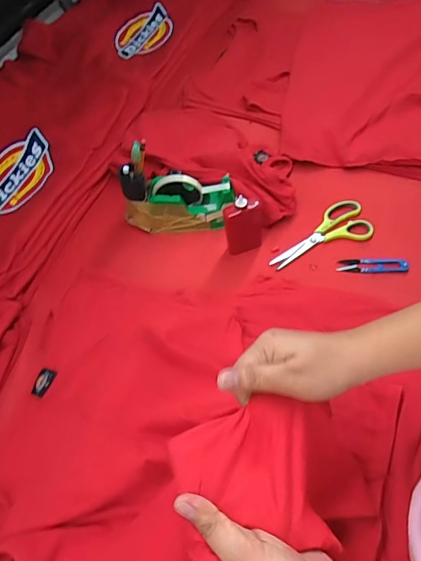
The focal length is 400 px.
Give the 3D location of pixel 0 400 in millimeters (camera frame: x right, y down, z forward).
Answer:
(-297, 171, 573)

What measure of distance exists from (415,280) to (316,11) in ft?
2.586

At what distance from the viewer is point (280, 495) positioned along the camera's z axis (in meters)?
0.318

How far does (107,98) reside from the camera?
0.830m

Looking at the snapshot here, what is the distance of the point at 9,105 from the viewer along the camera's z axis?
0.842 metres

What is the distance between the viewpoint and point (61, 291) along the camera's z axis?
64.8cm

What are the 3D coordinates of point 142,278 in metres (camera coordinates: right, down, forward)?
(-0.110, -0.003, 0.658)

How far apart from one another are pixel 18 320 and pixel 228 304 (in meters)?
0.325

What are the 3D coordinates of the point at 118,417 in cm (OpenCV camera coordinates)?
(-11.7, 17.5, 51.6)

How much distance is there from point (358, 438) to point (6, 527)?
0.429 m

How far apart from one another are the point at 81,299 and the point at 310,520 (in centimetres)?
45.4

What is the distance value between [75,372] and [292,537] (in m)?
0.379

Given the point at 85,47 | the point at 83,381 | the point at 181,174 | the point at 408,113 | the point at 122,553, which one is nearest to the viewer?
the point at 122,553

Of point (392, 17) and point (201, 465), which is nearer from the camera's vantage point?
point (201, 465)

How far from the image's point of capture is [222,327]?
0.573 metres

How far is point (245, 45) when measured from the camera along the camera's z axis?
1.018 meters

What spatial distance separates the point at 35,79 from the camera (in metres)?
0.861

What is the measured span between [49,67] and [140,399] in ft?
2.552

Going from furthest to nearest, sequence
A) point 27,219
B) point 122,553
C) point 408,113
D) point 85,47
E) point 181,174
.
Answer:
point 85,47, point 408,113, point 27,219, point 181,174, point 122,553

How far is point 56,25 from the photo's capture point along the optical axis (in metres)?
1.004

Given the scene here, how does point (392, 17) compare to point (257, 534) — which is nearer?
point (257, 534)

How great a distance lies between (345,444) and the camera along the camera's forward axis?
0.491m
